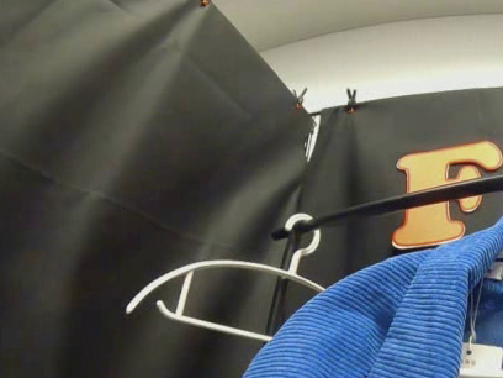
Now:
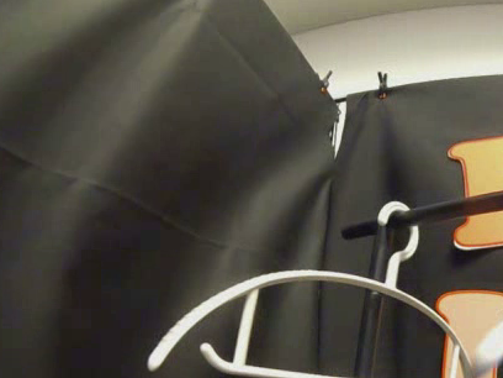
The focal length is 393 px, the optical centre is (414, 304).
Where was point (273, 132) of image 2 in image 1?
[246, 149]
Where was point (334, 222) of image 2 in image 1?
hidden
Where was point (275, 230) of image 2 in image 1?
[248, 230]
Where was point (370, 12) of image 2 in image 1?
[358, 24]
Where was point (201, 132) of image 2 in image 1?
[184, 154]
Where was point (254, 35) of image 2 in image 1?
[231, 65]
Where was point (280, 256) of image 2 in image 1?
[251, 252]
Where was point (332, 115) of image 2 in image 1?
[307, 128]
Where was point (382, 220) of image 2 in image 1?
[289, 227]
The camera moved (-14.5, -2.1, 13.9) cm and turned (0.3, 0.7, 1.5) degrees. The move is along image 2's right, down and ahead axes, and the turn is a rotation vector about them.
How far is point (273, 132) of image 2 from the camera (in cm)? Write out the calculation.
Same point in image 1: (246, 149)
Lens distortion: too large to triangulate
Depth ≈ 69.1 cm
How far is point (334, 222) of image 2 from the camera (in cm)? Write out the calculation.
Same point in image 1: hidden, so can't triangulate
Depth ≈ 90.6 cm
